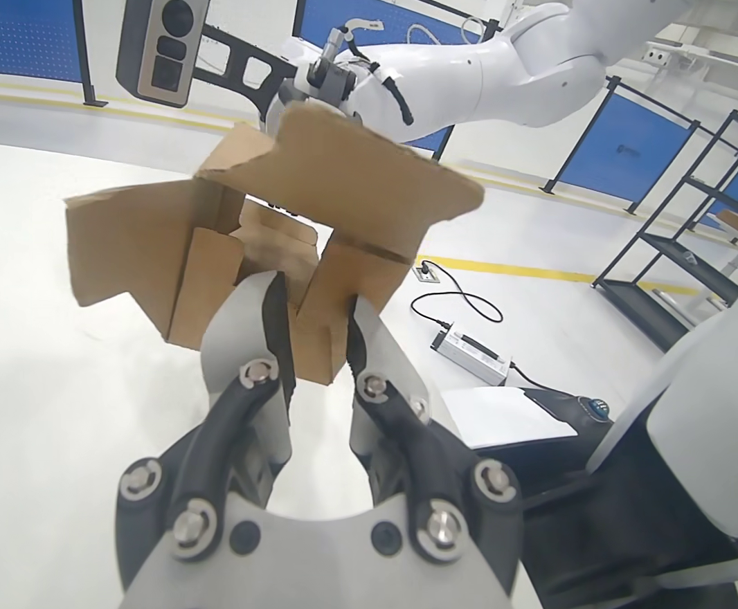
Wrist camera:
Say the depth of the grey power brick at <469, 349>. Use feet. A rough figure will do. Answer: Roughly 4 feet from the viewpoint.
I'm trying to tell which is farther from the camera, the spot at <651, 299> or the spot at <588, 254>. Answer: The spot at <588, 254> is the farther one.
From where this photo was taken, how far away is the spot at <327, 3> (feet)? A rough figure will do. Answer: Estimated at 7 feet.
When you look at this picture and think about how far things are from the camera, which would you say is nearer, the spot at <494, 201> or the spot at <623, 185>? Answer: The closer one is the spot at <494, 201>.
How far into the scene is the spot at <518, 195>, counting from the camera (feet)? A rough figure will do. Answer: Approximately 11 feet.
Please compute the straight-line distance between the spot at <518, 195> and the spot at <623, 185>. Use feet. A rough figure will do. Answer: I get 5 feet.
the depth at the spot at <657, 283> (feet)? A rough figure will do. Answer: It's about 8 feet away.
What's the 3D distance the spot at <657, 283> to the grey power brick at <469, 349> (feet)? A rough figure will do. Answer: Close to 7 feet.
